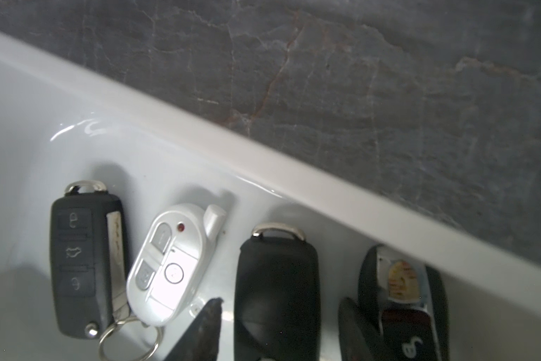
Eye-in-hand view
Q: Suppose the black car key seen at [88, 239] moved straight down the image without any sideways drift. Would it end up in the right half of the frame?
A: No.
Q: Seen from the camera, in which direction would pushing the black car key seen at [88, 239] sideways first bring it nearer to the white fob seen at [180, 242]: left or right?
A: Right.
